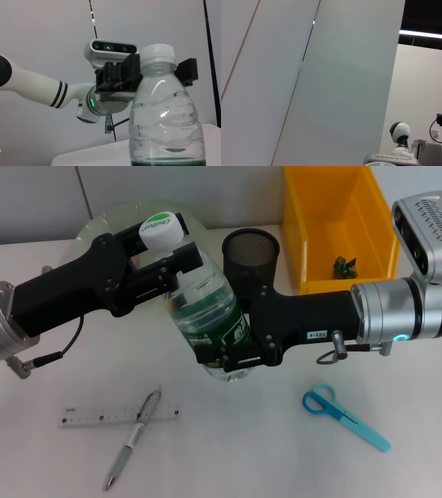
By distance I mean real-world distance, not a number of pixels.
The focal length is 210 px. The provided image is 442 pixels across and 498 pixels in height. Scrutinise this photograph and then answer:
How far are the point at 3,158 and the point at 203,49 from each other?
31.59 inches

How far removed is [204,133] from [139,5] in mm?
495

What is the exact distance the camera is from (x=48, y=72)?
28.12 inches

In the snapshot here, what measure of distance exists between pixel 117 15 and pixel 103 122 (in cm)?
38.4

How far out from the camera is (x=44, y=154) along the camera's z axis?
2.434 feet

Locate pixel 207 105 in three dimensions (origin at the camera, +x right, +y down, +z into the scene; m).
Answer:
(0.365, 0.086, 0.815)

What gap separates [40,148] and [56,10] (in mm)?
475

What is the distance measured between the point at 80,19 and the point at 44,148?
46.5 cm

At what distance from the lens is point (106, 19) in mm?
721

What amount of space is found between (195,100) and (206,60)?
0.15m

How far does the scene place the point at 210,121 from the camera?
82.7 cm

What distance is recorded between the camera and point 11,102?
27.56 inches

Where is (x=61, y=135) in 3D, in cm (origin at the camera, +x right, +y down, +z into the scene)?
(-18.0, 18.5, 74.6)

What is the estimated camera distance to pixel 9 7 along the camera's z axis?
67.4cm

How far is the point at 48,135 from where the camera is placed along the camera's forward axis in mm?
736

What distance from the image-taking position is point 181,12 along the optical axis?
2.456ft

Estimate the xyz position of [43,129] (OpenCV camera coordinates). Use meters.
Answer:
(-0.240, 0.159, 0.730)

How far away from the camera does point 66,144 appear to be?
0.75 meters
